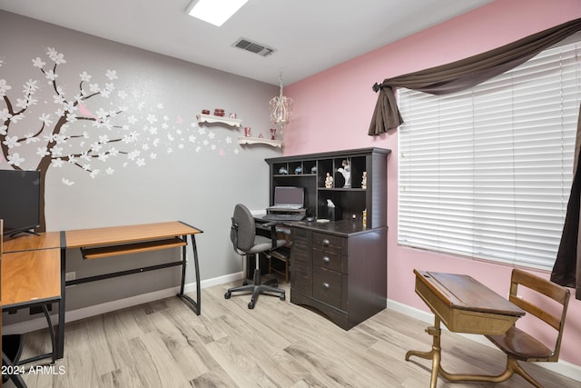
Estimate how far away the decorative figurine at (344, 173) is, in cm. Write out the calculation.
Edge pixels: (343, 159), (344, 187)
Real size ≈ 31.8 cm
Size in pixels = √((344 − 343)² + (187 − 159)²) = 28 px
Focal length ≈ 280 px
Distance from the camera = focal length × real size / size in pixels = 280 × 31.8 / 28 = 318.0 cm
